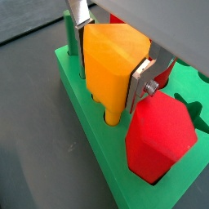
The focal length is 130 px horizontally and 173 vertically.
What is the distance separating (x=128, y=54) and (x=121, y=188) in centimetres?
9.6

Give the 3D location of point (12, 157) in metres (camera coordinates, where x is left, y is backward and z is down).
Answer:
(0.130, -0.183, 0.058)

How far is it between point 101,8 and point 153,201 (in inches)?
16.14

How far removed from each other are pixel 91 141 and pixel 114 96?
0.074 m

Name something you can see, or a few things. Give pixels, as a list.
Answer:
- green board (90,139)

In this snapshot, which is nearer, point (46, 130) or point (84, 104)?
point (84, 104)

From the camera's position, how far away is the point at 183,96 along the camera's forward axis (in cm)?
18.4

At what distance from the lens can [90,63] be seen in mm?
122

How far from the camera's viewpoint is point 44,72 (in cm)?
26.4

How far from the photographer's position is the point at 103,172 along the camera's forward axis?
171 mm

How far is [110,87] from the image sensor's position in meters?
0.115

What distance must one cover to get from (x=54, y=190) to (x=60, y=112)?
0.094 meters

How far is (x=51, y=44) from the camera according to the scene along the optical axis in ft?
1.009

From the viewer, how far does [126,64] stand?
10.7 centimetres

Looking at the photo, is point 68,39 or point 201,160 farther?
point 68,39

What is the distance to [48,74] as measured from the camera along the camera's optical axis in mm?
261

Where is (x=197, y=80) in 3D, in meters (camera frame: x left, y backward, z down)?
(-0.152, -0.200, -0.029)

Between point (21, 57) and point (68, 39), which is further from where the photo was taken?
point (21, 57)
